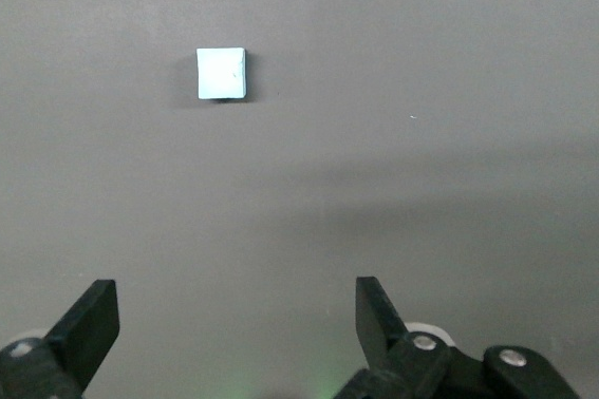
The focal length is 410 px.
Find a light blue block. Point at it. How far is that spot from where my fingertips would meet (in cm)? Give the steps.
Where the fingertips would meet: at (238, 304), depth ≈ 16.4 cm
Light blue block: at (220, 65), depth ≈ 50.9 cm
Ahead = object depth − fingertip depth = 50.9 − 16.4 = 34.5 cm
Right of the fingertips ≈ -4.4 cm
Down from the fingertips ≈ -16.7 cm
Straight-line distance = √(ahead² + right² + down²) = √(34.5² + (-4.4)² + (-16.7)²) = 38.6 cm
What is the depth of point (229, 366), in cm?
66.3
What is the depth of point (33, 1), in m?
0.551
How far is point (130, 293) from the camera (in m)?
0.637
